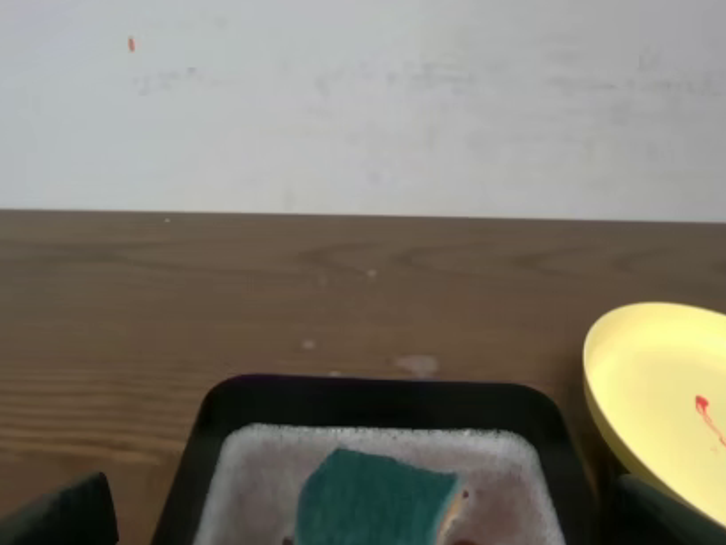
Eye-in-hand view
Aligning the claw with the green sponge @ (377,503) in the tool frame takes 0.8 cm to the right and 12.2 cm down.
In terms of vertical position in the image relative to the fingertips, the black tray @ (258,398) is further up.
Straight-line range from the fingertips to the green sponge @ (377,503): 17.2 cm.
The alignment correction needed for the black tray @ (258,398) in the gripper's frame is 5.7 cm to the left and 11.9 cm down.
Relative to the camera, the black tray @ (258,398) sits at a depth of 32.4 cm.
